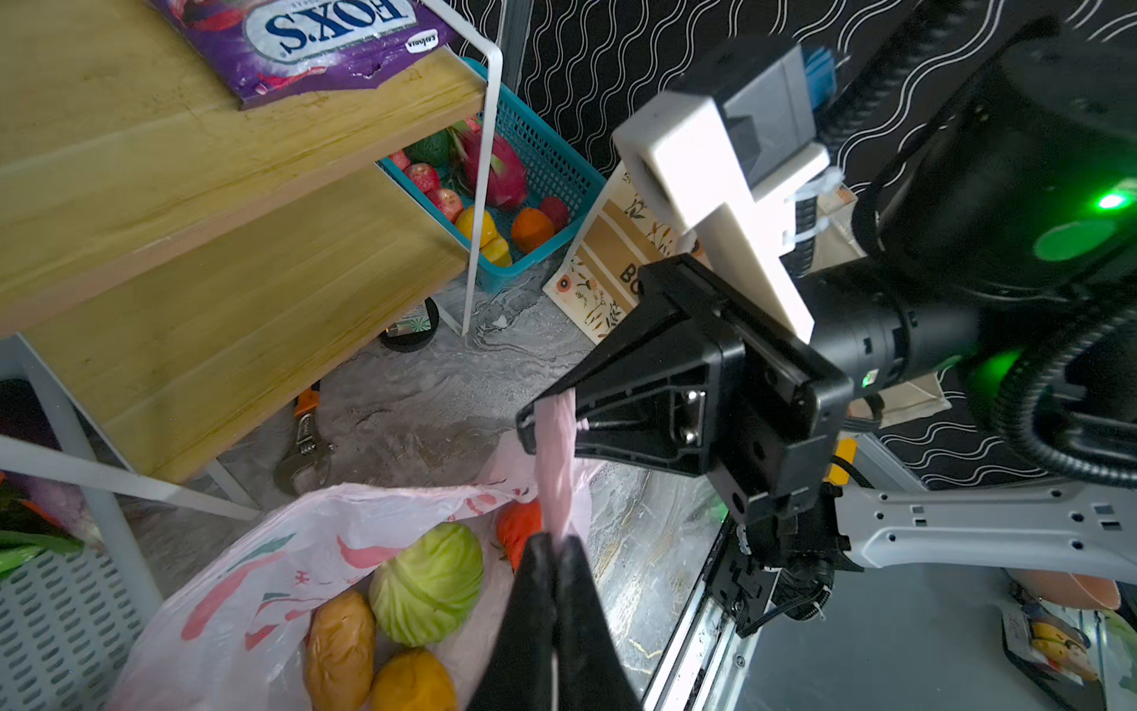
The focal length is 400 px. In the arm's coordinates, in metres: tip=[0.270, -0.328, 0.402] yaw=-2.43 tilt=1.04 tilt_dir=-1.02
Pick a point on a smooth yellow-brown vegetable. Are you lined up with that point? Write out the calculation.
Smooth yellow-brown vegetable: at (341, 638)
Spot straight below the gripper: (460, 586)
Error right in the picture ≈ -0.092 m
Error up in the picture ≈ -0.035 m
Picture right, in the arm's axes = (cos(yaw), sin(yaw)) = (cos(-2.43), sin(-2.43)) = (-0.757, -0.653)
Picture up, in the arm's axes = (-sin(yaw), cos(yaw)) = (0.653, -0.757)
Move = error right × picture right + error up × picture up = -0.092 × (-0.757, -0.653) + (-0.035) × (0.653, -0.757) = (0.047, 0.087) m
New position = tip + move = (0.270, -0.328) + (0.047, 0.087) = (0.317, -0.241) m
Length of the move = √(0.047² + 0.087²) = 0.099 m
Lined up (within 0.02 m)? 0.099 ≥ 0.02, so no
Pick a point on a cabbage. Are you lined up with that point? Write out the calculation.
Cabbage: at (428, 583)
Spot straight below the gripper: (460, 586)
Error right in the picture ≈ -0.028 m
Error up in the picture ≈ 0.001 m
Picture right, in the arm's axes = (cos(yaw), sin(yaw)) = (cos(-2.43), sin(-2.43)) = (-0.757, -0.653)
Picture up, in the arm's axes = (-sin(yaw), cos(yaw)) = (0.653, -0.757)
Move = error right × picture right + error up × picture up = -0.028 × (-0.757, -0.653) + 0.001 × (0.653, -0.757) = (0.022, 0.018) m
New position = tip + move = (0.270, -0.328) + (0.022, 0.018) = (0.292, -0.310) m
Length of the move = √(0.022² + 0.018²) = 0.028 m
Lined up (within 0.02 m)? 0.028 ≥ 0.02, so no
